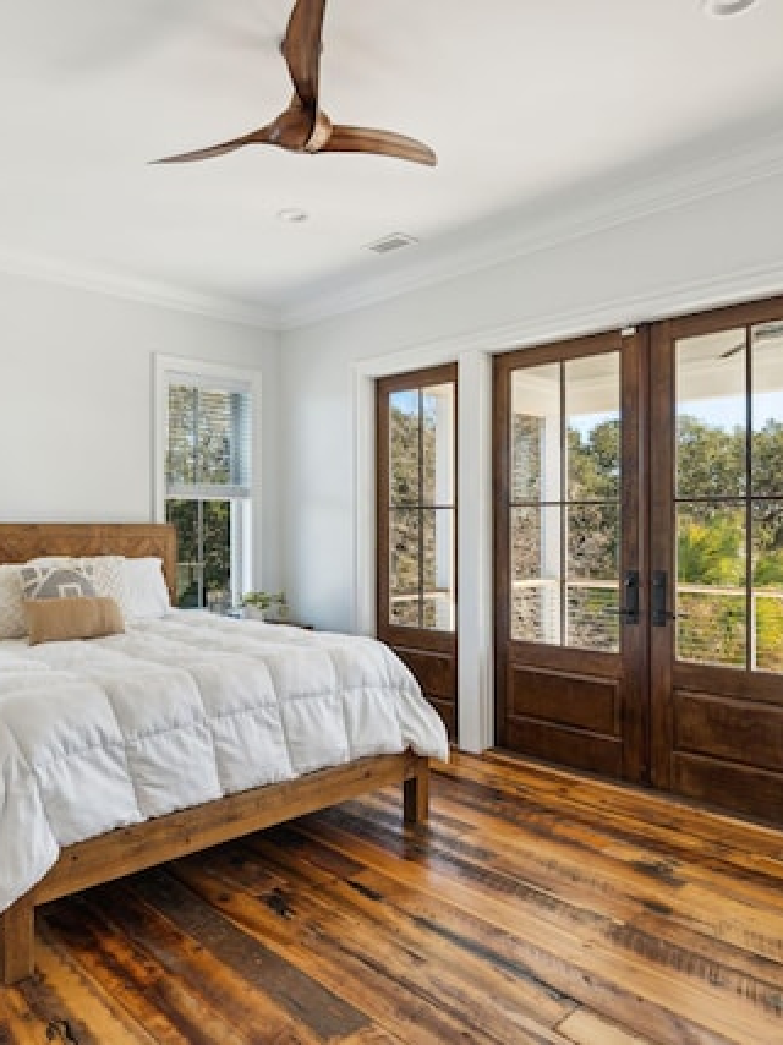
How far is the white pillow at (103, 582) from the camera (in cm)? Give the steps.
Endpoints: (118, 555), (119, 605)
Physical size: about 26.7 cm
Size in the image = sqrt((119 - 118)^2 + (605 - 555)^2) = 50 px
Focal length: about 790 px
Distance = focal length * physical size / size in the image = 790 * 26.7 / 50 = 421.9 cm
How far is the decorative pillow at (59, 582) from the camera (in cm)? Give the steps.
Endpoints: (21, 582), (97, 578)
Physical size: about 37.2 cm
Size in the image = sqrt((97 - 21)^2 + (582 - 578)^2) = 76 px
Distance = focal length * physical size / size in the image = 790 * 37.2 / 76 = 386.7 cm
